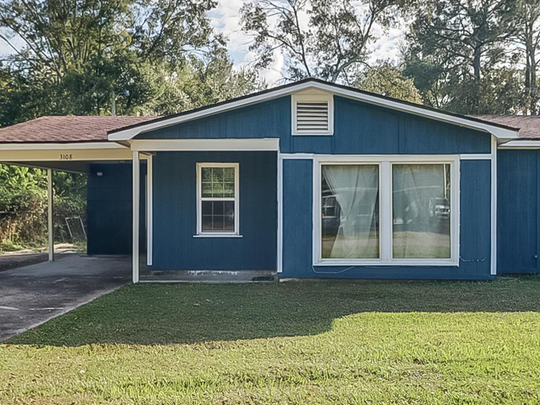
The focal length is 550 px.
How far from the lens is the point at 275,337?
6.32 m

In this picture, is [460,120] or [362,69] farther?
[362,69]

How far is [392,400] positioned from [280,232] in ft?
20.2

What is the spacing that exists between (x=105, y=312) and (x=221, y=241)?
3.89 metres

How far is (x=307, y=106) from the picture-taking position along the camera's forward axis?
33.6 ft

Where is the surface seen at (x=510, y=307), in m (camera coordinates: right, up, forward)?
(3.56, -1.56, 7.76)

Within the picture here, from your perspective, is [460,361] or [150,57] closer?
[460,361]

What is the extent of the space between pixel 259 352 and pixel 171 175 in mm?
6642

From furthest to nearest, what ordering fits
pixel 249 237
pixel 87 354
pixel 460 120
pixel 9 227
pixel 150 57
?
pixel 150 57 > pixel 9 227 > pixel 249 237 > pixel 460 120 > pixel 87 354

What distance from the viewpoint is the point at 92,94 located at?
2679 cm

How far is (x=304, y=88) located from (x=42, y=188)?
696 inches

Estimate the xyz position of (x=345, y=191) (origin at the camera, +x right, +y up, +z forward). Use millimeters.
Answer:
(1455, 201, 10244)

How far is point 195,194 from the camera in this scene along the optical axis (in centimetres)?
1165

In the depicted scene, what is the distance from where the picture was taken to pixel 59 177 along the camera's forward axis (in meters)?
27.3

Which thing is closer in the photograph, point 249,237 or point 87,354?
point 87,354

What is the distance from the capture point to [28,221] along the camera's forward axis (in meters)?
22.6

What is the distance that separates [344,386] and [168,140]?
269 inches

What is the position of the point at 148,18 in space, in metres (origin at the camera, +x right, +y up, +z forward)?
(-6.62, 10.07, 31.17)

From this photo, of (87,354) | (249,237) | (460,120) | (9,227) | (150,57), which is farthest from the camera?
(150,57)

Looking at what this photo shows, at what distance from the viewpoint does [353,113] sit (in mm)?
10190

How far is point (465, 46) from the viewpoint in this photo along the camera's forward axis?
33.7 meters

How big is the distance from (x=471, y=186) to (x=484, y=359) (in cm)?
538

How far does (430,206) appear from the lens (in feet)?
33.3
